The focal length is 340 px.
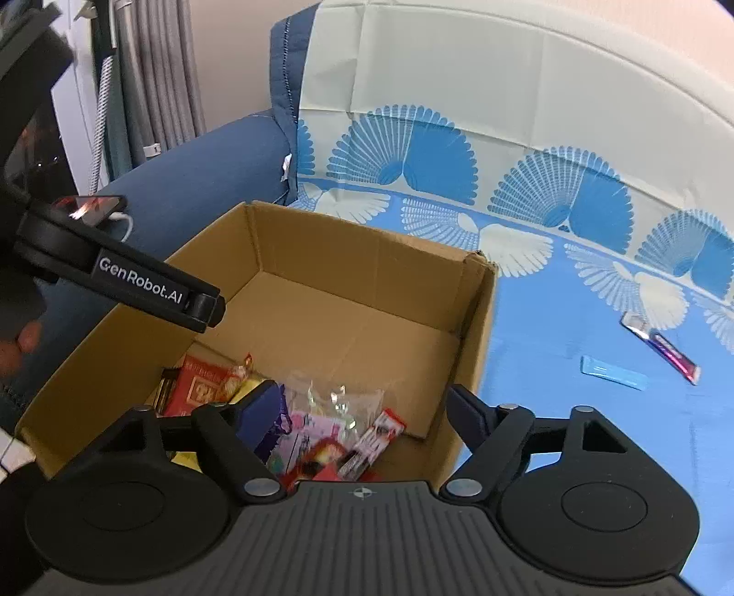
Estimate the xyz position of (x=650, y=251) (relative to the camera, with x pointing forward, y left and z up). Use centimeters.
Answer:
(44.5, -50.6, 9.8)

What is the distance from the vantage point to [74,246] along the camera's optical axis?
0.079 metres

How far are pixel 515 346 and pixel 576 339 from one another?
0.300 feet

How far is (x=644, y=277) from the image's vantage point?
448 millimetres

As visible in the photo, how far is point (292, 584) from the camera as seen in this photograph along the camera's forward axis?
34 mm

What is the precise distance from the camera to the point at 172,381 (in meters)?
0.275

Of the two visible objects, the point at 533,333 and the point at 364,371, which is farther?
the point at 533,333

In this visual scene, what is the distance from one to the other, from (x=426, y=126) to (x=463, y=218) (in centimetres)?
16.6

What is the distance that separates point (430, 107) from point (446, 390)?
43.4 cm

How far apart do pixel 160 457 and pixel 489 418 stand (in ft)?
0.302

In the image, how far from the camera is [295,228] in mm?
352

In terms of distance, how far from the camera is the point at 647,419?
28.0 cm

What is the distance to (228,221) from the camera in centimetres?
33.6

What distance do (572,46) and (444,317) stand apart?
0.476m

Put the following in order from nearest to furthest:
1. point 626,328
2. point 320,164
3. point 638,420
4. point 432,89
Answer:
point 638,420
point 626,328
point 432,89
point 320,164

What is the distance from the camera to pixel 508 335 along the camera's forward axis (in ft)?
1.255

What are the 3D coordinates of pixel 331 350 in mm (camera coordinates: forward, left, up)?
(334, 32, -43)

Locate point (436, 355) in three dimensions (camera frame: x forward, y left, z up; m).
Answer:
(0.329, -0.070, -0.048)

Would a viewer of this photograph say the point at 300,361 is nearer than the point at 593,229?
Yes

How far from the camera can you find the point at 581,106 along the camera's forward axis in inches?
15.19

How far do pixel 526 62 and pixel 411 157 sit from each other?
0.850ft

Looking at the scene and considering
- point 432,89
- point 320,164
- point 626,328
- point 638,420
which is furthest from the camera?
point 320,164
